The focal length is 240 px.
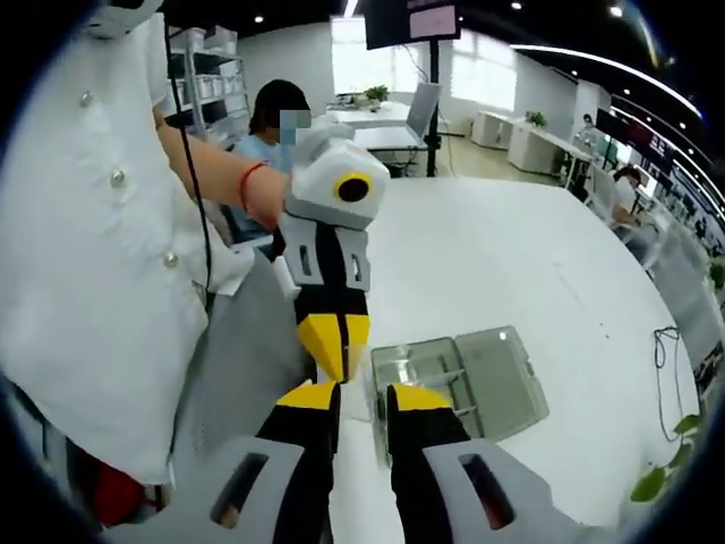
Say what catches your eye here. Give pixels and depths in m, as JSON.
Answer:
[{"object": "divider", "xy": [357, 401], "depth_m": 0.297}]

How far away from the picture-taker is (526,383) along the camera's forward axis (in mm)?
265

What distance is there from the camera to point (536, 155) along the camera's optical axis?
2691 mm

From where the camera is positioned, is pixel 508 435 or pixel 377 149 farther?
pixel 377 149

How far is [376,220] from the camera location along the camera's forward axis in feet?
1.950

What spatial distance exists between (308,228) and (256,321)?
0.559 feet

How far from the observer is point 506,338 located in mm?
318

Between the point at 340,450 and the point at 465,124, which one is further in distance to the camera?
the point at 465,124

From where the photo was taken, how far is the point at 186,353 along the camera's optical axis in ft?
0.551

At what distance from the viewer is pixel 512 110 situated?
3461 millimetres

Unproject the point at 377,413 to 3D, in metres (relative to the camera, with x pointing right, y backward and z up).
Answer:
(0.019, -0.284, -0.182)

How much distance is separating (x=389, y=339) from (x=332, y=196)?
25.7 centimetres

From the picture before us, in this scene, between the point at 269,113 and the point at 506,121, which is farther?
the point at 506,121

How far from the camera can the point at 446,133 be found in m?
4.100

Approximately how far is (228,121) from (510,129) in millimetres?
4737

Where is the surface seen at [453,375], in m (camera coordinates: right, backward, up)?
(0.126, -0.298, -0.137)

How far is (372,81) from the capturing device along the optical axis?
11.228 feet

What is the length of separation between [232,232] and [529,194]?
119.2 cm
